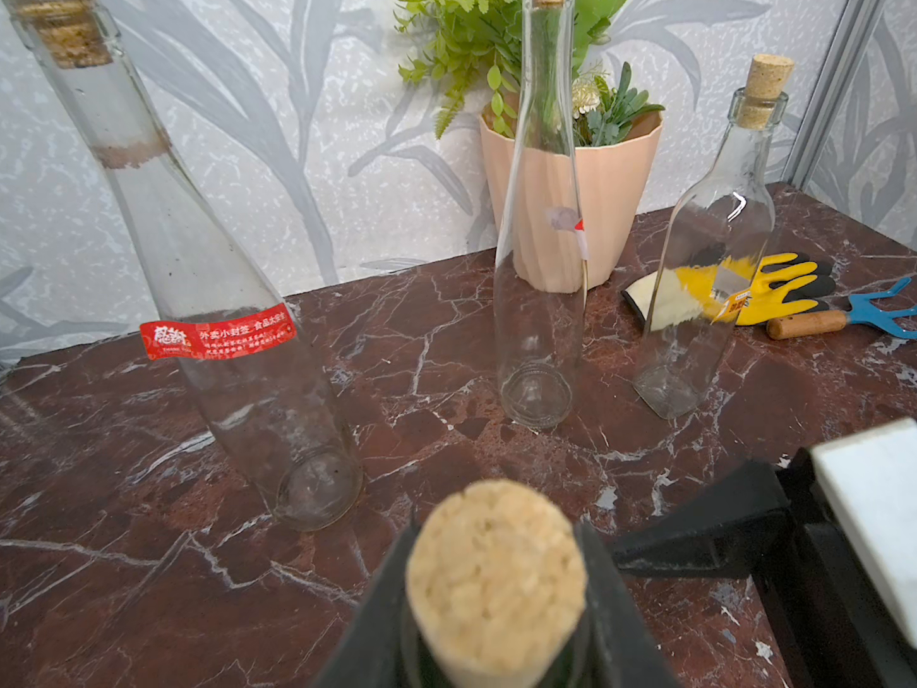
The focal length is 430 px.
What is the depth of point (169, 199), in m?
0.19
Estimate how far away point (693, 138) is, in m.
0.68
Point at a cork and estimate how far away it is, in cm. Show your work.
Location: (495, 575)
Opposite edges: (406, 583), (585, 583)
Size in pixels = 585 - 406 = 179 px
Actual size ≈ 2.7 cm
Distance from the camera = focal length · actual size / size in pixels = 430 · 2.7 / 179 = 6.5 cm
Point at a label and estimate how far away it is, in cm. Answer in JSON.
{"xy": [242, 336], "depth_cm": 22.6}
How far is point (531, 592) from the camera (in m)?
0.06
